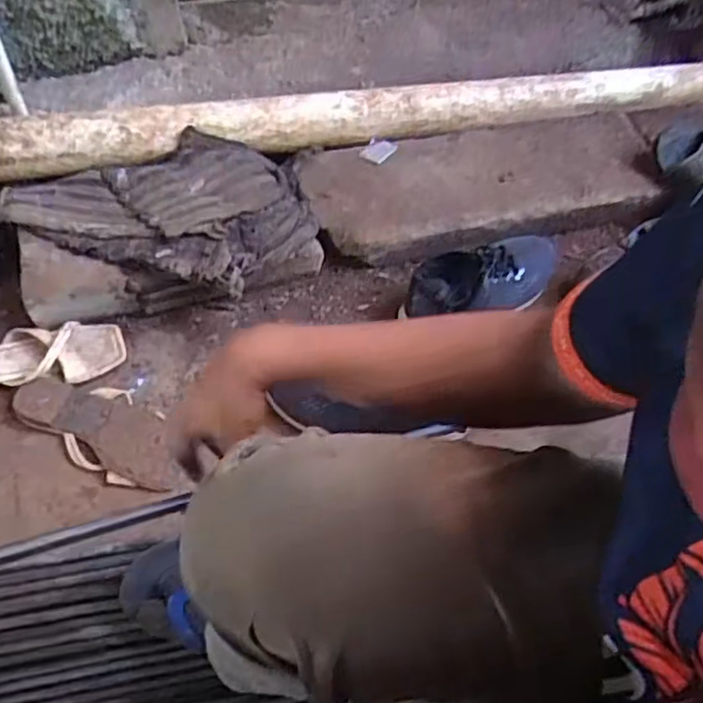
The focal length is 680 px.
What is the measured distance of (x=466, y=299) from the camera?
0.934m

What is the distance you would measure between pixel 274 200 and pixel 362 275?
17.4 cm

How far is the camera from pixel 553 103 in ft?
3.756

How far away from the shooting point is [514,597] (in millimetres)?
361

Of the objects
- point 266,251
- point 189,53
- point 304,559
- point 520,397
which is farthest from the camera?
point 189,53

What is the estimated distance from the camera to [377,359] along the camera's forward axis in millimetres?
482

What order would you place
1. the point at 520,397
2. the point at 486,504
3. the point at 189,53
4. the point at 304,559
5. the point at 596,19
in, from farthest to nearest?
1. the point at 596,19
2. the point at 189,53
3. the point at 520,397
4. the point at 486,504
5. the point at 304,559

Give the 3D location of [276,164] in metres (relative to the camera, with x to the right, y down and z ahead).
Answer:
(-0.117, -0.290, 1.051)

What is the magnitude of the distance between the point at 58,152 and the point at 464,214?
23.85 inches

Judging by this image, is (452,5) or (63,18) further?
(452,5)

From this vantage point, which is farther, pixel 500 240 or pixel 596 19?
pixel 596 19

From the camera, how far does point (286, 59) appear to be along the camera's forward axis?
1.125 m

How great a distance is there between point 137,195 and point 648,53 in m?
0.989

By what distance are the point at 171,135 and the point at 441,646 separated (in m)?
0.884

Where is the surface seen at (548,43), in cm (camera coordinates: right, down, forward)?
(35.4, -55.3, 121.6)

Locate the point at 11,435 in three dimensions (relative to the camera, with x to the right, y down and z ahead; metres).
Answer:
(-0.443, 0.110, 0.883)

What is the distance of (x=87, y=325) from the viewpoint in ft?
3.156

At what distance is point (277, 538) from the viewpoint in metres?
0.329

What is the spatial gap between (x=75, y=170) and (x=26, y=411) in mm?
372

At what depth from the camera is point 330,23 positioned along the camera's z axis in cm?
116.4

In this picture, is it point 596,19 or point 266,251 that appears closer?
point 266,251

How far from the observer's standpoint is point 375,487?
34.8 cm

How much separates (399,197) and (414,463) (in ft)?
2.389
